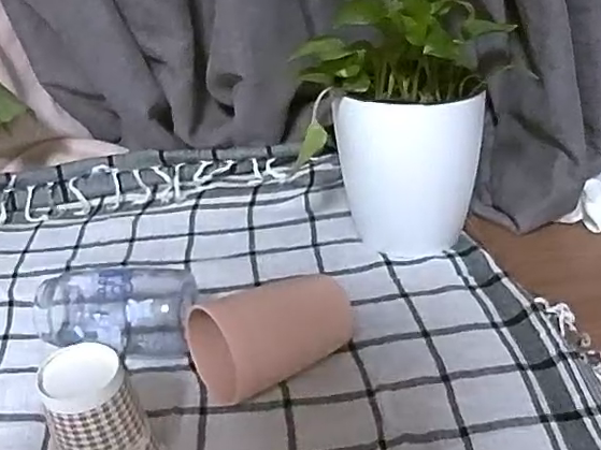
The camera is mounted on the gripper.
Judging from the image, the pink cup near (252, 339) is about 12.3 cm long.
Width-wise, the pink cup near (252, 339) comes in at 6.8 cm.
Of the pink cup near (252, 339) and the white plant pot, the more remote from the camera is the white plant pot.
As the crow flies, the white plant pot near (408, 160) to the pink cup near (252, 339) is 22.3 cm.
